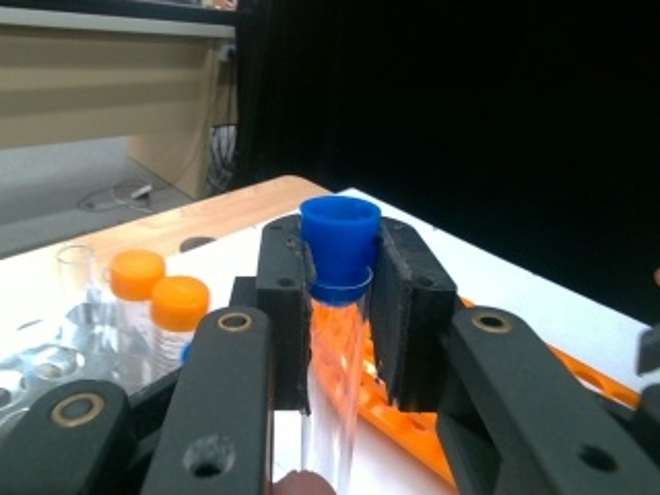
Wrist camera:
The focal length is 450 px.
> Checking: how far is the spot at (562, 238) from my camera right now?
40.5 in
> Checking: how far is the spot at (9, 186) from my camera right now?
65.6 in
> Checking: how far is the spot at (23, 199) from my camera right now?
63.7 in
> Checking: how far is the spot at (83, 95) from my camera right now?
53.2 in
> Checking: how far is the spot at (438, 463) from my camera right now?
9.9 in
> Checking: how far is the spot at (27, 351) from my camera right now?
7.1 in
